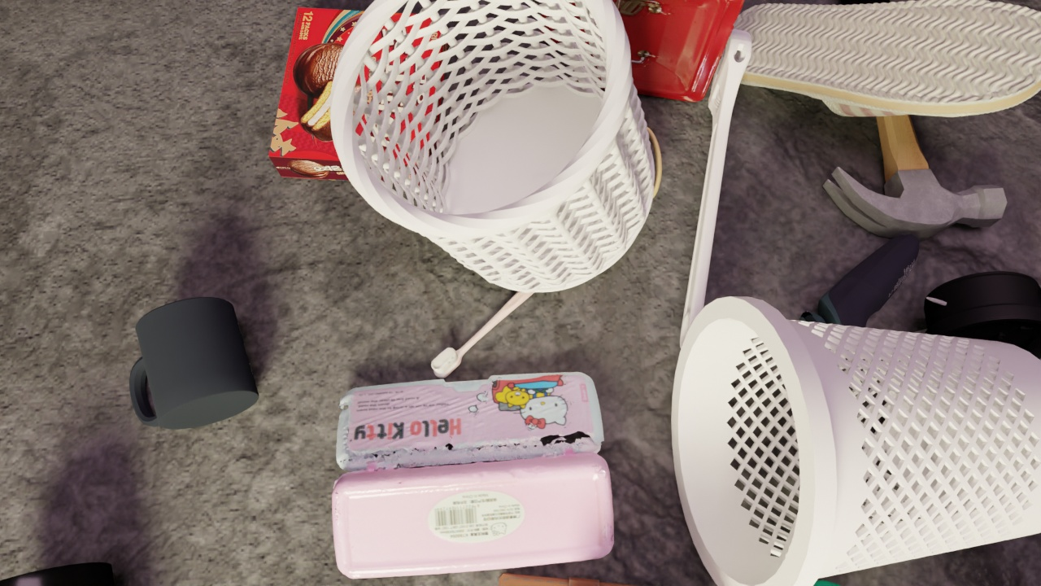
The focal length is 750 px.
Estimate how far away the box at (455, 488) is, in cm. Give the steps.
Edges: (332, 491), (612, 491)
Actual span ≈ 20.5 cm
Span in the image = 612 - 332 = 280 px
Depth = focal length · actual span / span in the image = 750 · 20.5 / 280 = 54.9 cm
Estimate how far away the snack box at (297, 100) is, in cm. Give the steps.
Edges: (324, 8), (305, 179)
Actual span ≈ 15.2 cm
Span in the image = √((324 - 305)² + (179 - 8)²) = 172 px
Depth = focal length · actual span / span in the image = 750 · 15.2 / 172 = 66.3 cm
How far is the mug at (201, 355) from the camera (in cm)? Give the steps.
Edges: (193, 297), (193, 427)
Actual span ≈ 9.9 cm
Span in the image = 427 - 297 = 130 px
Depth = focal length · actual span / span in the image = 750 · 9.9 / 130 = 57.1 cm
